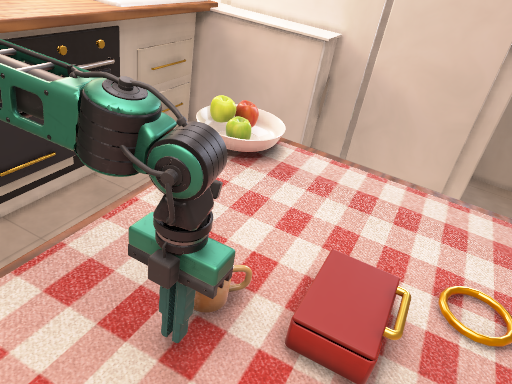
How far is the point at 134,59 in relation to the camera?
234.4 centimetres

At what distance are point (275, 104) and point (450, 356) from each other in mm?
2257

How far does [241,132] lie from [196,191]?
2.330ft

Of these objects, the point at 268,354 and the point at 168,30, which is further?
the point at 168,30

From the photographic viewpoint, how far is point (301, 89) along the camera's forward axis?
2.62 m

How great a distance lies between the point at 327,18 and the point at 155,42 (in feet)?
3.55

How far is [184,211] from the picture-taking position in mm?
440

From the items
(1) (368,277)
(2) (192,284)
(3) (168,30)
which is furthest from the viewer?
(3) (168,30)

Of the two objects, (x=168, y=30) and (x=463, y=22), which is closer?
(x=463, y=22)

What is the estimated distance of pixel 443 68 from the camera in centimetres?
242.0

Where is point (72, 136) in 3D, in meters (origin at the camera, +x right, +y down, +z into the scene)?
(-0.195, -0.059, 0.436)

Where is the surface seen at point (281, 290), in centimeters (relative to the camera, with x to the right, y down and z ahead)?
(4.5, 17.4, 72.8)

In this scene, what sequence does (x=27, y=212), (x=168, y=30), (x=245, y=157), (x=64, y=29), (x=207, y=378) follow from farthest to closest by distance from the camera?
(x=168, y=30)
(x=27, y=212)
(x=64, y=29)
(x=245, y=157)
(x=207, y=378)

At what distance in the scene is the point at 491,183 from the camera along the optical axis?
10.242 ft

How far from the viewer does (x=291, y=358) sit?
0.61 m

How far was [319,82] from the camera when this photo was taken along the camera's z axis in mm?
2618

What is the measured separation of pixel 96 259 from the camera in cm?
72.0

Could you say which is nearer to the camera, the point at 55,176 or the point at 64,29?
the point at 64,29

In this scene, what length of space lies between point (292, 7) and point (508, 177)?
2.00 metres

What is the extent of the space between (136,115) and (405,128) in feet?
8.26

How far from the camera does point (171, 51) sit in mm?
2602

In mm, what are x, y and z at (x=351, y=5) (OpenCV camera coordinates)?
(582, -1136, 2505)

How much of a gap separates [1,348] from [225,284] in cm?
31.4
